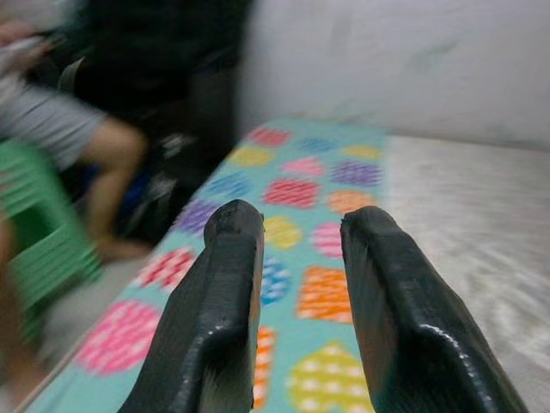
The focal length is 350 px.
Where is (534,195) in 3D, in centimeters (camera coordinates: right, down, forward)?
(68.6, -2.0, 92.7)

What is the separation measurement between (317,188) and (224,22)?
54.5cm

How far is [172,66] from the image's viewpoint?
101.1 centimetres

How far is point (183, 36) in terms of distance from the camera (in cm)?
96.9

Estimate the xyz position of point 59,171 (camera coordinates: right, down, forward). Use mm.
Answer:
(-675, -99, 1086)

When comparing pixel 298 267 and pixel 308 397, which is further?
pixel 298 267

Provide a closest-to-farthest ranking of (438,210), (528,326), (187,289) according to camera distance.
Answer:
(187,289) → (528,326) → (438,210)

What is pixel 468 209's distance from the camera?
0.86 m

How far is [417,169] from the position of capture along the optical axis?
3.446 ft

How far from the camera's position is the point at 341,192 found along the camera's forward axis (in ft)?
3.00

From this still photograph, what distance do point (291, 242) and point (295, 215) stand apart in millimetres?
100

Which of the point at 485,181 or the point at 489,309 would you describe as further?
the point at 485,181

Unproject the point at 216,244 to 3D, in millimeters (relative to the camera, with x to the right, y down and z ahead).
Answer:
(-13, 9, 74)

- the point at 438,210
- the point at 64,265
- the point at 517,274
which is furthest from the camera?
the point at 64,265

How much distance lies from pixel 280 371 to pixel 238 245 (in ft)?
1.53

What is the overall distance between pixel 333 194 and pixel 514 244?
0.41 metres

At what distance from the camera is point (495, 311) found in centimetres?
58.8

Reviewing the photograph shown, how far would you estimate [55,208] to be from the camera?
3.220 feet

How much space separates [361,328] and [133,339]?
520 mm

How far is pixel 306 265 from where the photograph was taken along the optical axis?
0.68 meters

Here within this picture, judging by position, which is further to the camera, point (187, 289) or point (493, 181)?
point (493, 181)

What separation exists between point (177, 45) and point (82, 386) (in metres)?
0.86

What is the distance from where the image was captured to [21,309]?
884 mm
